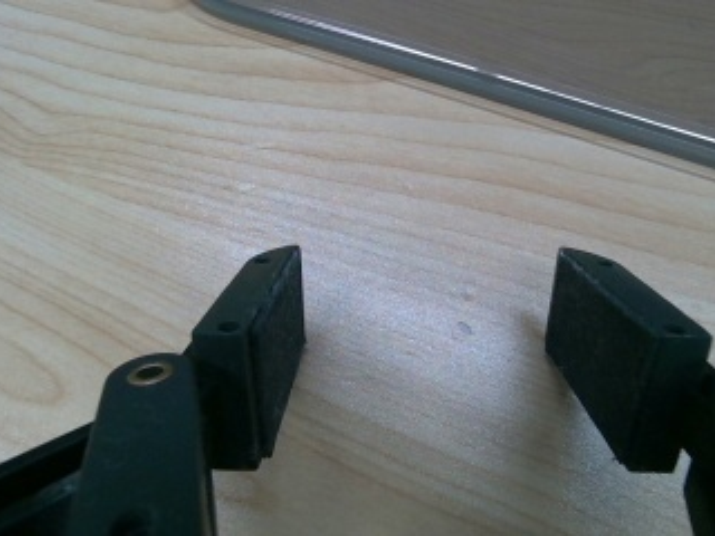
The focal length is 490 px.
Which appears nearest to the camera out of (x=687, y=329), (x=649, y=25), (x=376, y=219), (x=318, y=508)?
(x=687, y=329)

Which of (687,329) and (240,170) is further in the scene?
(240,170)

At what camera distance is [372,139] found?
13.6 centimetres

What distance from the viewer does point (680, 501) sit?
8.7 centimetres

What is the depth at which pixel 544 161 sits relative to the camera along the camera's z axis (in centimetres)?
12.9

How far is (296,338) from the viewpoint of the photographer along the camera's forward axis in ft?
0.309

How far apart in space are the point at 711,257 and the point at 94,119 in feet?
0.560

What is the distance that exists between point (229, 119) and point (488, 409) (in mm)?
106

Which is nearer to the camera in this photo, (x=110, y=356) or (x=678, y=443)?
(x=678, y=443)

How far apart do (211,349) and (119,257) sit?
0.071 m

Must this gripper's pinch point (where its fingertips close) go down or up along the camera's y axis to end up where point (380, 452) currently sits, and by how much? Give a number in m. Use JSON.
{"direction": "down", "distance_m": 0.030}

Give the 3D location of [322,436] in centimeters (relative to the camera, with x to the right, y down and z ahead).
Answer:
(-0.7, 3.4, 9.8)

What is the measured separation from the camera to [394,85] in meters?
0.147

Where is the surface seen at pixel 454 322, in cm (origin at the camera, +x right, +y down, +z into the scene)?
(2.2, 1.2, 10.8)

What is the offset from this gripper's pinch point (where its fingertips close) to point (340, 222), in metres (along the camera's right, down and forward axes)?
(-0.020, -0.018, 0.011)

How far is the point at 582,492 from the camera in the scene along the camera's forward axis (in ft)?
0.294

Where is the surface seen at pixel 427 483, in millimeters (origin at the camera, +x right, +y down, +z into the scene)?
(14, 41, 92)

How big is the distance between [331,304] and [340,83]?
0.074 meters

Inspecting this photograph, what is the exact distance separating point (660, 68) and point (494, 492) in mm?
135

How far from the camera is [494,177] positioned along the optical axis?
0.127m

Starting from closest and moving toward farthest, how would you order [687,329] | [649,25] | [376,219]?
1. [687,329]
2. [376,219]
3. [649,25]

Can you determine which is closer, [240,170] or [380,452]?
[380,452]

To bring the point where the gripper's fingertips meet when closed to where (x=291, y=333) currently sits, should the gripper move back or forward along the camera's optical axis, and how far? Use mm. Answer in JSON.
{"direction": "back", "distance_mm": 26}

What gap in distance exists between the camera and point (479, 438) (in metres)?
0.096

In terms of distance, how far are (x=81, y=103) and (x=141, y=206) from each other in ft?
0.155

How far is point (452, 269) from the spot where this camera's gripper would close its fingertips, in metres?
0.010

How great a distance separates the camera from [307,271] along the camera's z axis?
0.117 metres
